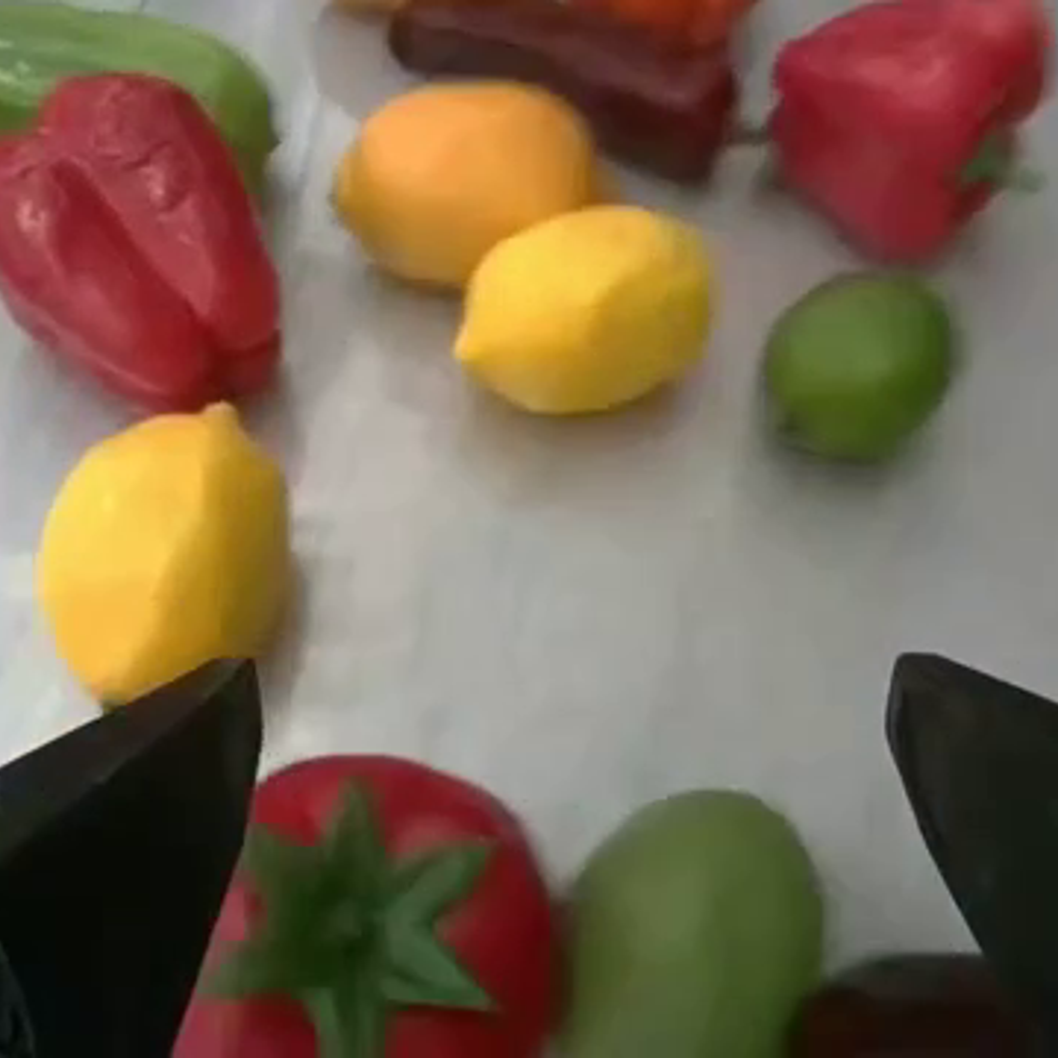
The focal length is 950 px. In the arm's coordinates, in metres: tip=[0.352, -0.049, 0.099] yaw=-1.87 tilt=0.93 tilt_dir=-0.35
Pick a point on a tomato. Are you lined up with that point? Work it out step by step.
Tomato: at (377, 912)
Spot straight below the gripper: (527, 843)
Error right in the image ≈ -0.023 m
Error up in the image ≈ -0.012 m
Image right, in the arm's axes = (cos(yaw), sin(yaw)) = (cos(-1.87), sin(-1.87)) = (-0.295, -0.956)
Image up, in the arm's axes = (-sin(yaw), cos(yaw)) = (0.956, -0.295)
Move = error right * image right + error up * image up = -0.023 * (-0.295, -0.956) + (-0.012) * (0.956, -0.295) = (-0.005, 0.026) m
Goal = tip + move = (0.352, -0.049) + (-0.005, 0.026) = (0.347, -0.023) m
Distance to move = sqrt((-0.005)^2 + 0.026^2) = 0.026 m
Lined up (within 0.02 m)? 0.026 >= 0.02, so no
